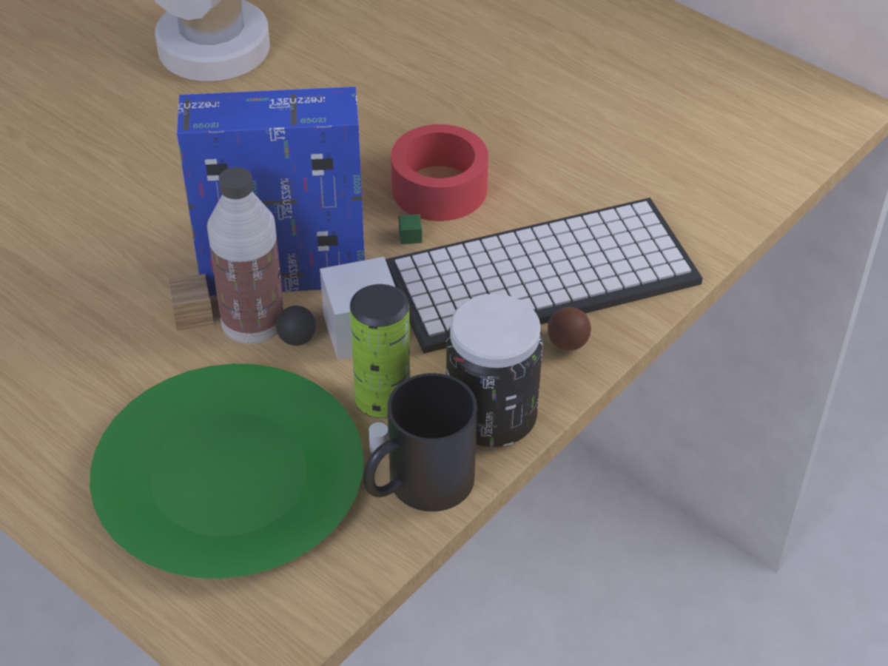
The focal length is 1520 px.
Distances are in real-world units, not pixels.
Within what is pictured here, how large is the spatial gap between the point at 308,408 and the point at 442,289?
200 mm

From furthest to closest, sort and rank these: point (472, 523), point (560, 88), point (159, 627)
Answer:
point (560, 88) > point (472, 523) > point (159, 627)

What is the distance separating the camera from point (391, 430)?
1.311 m

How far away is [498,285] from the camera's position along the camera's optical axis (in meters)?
1.533

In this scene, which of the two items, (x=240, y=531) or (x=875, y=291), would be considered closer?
(x=240, y=531)

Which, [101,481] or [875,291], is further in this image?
[875,291]

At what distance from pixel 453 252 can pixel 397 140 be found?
15.7cm

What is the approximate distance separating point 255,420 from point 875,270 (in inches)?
71.60

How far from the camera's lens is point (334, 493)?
135.7 centimetres

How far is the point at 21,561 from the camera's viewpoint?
2.454m

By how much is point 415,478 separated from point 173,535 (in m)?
0.218

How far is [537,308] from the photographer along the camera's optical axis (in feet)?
4.966

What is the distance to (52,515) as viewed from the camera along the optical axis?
1355mm

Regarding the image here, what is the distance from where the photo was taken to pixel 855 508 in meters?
2.536

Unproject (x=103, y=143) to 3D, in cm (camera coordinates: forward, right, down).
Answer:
(170.9, -38.4, -21.4)

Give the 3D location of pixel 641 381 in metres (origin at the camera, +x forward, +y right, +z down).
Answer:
(2.397, 0.313, 0.077)

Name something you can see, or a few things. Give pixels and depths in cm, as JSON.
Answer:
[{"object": "block", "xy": [410, 229], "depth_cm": 158.2}, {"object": "box", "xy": [285, 170], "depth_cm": 143.1}]

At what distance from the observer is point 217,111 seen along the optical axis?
1.410 meters
